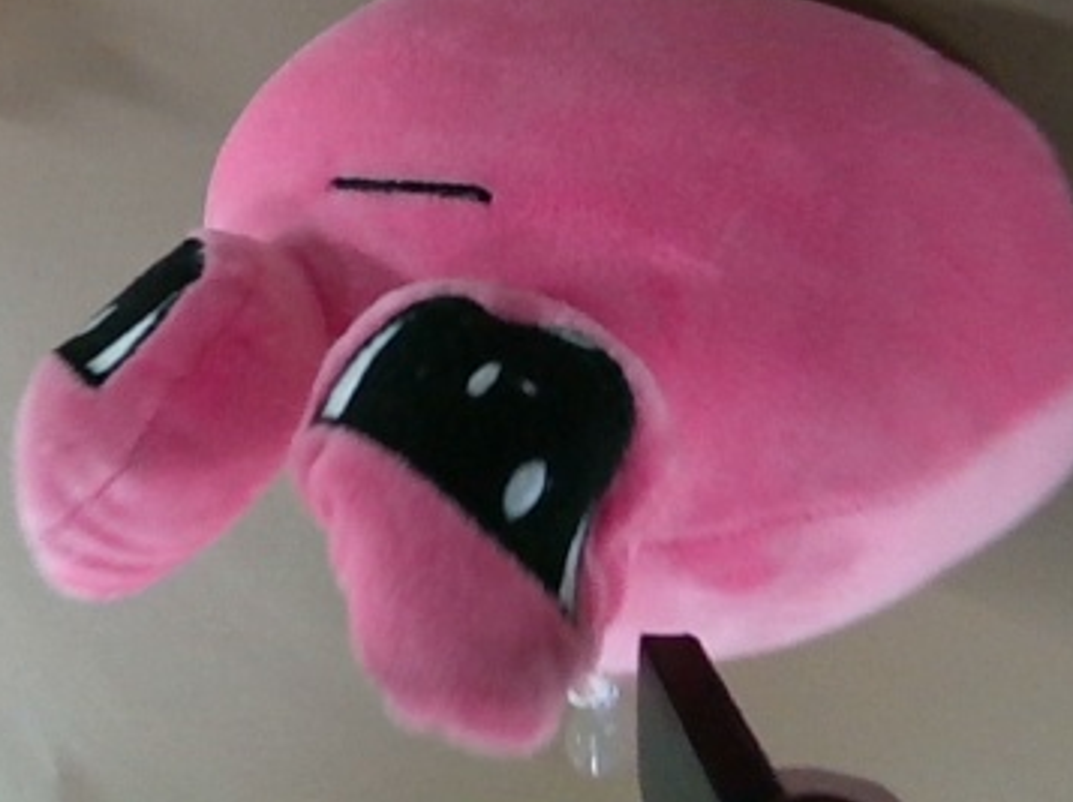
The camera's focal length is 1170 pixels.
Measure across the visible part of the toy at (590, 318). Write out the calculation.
True size ≈ 20.4 cm
Edges: (27, 546), (1042, 136)
Apparent size = √((1042 − 27)² + (546 − 136)²) = 1095 px
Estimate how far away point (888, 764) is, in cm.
34.4
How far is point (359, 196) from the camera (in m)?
0.212
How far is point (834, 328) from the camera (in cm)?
18.7
